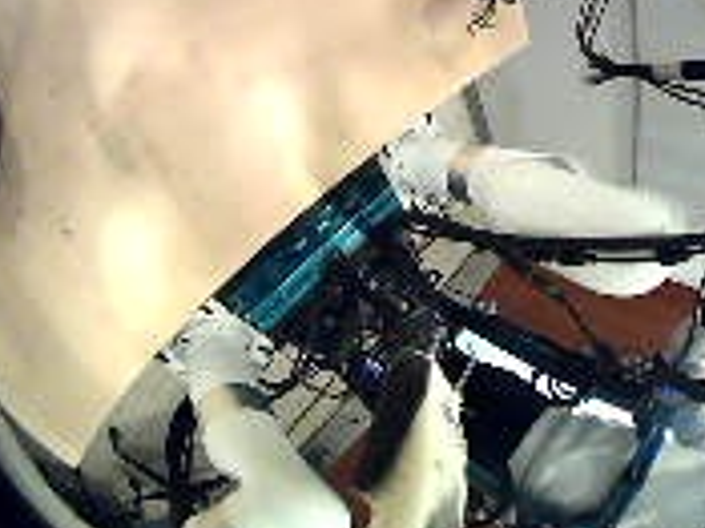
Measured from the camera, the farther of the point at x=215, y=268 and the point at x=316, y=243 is the point at x=316, y=243.
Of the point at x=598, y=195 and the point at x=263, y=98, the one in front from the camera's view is the point at x=598, y=195.
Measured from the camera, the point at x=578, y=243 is 0.226 meters away.
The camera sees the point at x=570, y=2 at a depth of 0.563 meters.
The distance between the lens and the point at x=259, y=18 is 0.281 meters.
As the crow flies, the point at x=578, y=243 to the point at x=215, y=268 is 0.402 meters.
